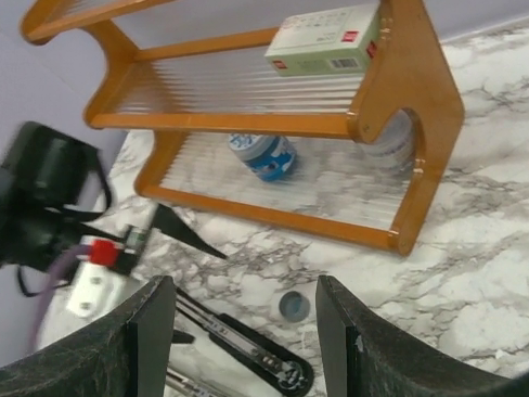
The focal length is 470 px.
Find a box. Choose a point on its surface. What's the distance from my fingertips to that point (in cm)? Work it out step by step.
Where the fingertips would meet: pixel (247, 286), depth ≈ 14.9 cm
Box: pixel (323, 45), depth ≈ 42.0 cm
Ahead = object depth - fingertip depth = 42.0 - 14.9 = 27.1 cm
Right of the fingertips ≈ 5.9 cm
Down from the fingertips ≈ -18.1 cm
Straight-line distance = √(ahead² + right² + down²) = √(27.1² + 5.9² + (-18.1)²) = 33.1 cm
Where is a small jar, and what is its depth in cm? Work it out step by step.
Location: (266, 152)
Edge pixels: (238, 156), (295, 159)
Size in pixels = √((295 - 238)² + (159 - 156)²) = 57 px
Physical size ≈ 7.8 cm
Distance = focal length × physical size / size in pixels = 470 × 7.8 / 57 = 64.3 cm
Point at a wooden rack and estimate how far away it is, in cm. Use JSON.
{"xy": [202, 85], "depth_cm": 59.3}
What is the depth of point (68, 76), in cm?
90.3
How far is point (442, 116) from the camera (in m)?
0.486
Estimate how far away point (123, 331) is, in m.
0.097
